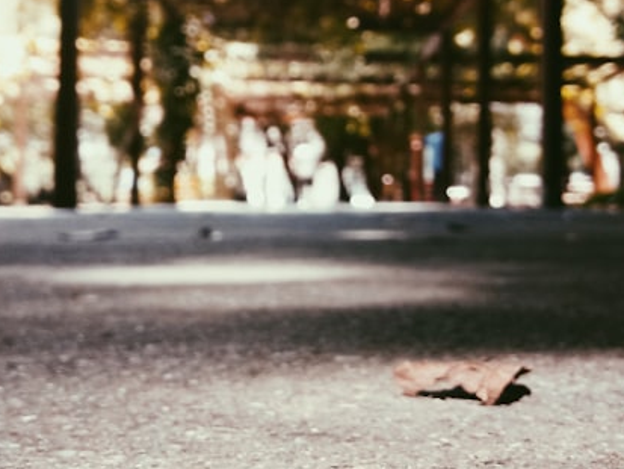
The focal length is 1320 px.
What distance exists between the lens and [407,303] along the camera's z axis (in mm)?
2704

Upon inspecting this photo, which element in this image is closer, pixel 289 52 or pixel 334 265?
pixel 334 265

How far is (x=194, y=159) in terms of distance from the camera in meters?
22.5

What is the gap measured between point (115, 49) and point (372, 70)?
21.0 feet

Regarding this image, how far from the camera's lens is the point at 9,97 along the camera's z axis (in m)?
21.0

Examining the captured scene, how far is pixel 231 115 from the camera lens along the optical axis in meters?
29.4

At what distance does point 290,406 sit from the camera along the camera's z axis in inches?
60.7

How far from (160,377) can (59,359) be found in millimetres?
239

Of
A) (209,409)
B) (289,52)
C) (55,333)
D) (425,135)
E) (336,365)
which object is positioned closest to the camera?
(209,409)

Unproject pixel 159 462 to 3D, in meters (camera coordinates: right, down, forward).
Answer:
(-0.14, 0.21, 1.25)

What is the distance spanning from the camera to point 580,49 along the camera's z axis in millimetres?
22141

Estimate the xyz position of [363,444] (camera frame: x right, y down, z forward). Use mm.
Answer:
(51, 205, 1321)

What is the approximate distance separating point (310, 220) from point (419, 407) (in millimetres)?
6141

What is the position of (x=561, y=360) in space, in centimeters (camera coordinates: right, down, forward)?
(35, 18, 187)

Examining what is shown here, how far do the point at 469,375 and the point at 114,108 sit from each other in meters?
19.2

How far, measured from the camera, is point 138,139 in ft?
49.5

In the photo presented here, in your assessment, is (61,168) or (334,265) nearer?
(334,265)

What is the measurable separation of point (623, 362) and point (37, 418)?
0.82 m

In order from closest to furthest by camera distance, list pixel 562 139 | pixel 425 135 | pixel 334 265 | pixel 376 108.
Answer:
pixel 334 265 < pixel 562 139 < pixel 425 135 < pixel 376 108

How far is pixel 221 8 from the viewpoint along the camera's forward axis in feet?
57.7

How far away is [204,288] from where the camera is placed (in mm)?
3102

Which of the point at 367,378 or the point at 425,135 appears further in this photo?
the point at 425,135

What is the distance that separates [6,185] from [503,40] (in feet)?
44.6
